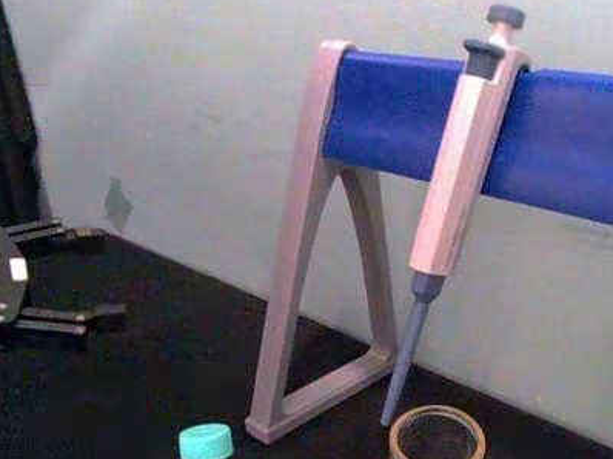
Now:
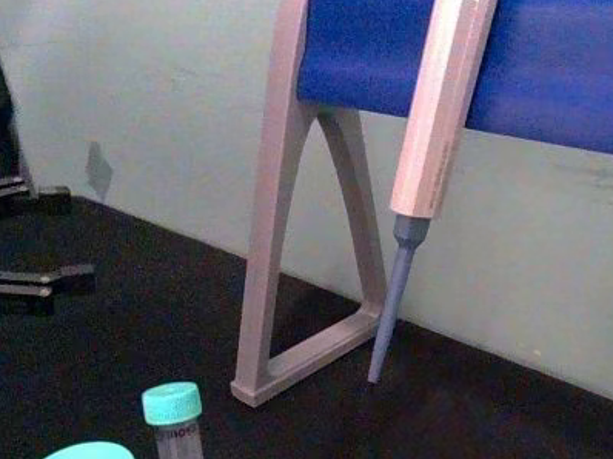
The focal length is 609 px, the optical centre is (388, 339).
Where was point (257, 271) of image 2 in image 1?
[278, 314]
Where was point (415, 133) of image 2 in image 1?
[435, 197]
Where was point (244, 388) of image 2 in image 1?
[258, 425]
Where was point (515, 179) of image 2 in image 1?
[522, 235]
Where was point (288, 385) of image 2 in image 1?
[300, 423]
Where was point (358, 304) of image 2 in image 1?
[367, 346]
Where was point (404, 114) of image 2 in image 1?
[424, 179]
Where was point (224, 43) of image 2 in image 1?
[249, 96]
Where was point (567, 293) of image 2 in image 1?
[569, 344]
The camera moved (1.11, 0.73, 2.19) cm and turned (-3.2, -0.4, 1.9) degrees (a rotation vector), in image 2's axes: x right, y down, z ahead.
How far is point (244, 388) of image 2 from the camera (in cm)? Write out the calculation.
In image 1: (258, 425)
Lens distortion: small
Corrected for the turn = (258, 425) rotated by (3.2, 0.4, -1.9) degrees = (266, 395)
Disparity in x = 266 - 244 = 22 px
Pixels from centre = 266 - 388 = -122 px
Depth = (focal length · move right - pixels from centre · move ahead) / disparity = (609 · 1.11 - (-122) · 2.19) / 22 = (675.99 - (-267.18)) / 22 = 943.17 / 22 = 42.9 cm
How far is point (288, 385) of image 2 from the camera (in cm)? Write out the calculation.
In image 1: (300, 423)
Lens distortion: small
Corrected for the turn = (300, 423) rotated by (3.2, 0.4, -1.9) degrees = (307, 391)
Disparity in x = 307 - 288 = 19 px
Pixels from centre = 307 - 388 = -81 px
Depth = (focal length · move right - pixels from centre · move ahead) / disparity = (609 · 1.11 - (-81) · 2.19) / 19 = (675.99 - (-177.39)) / 19 = 853.38 / 19 = 44.9 cm
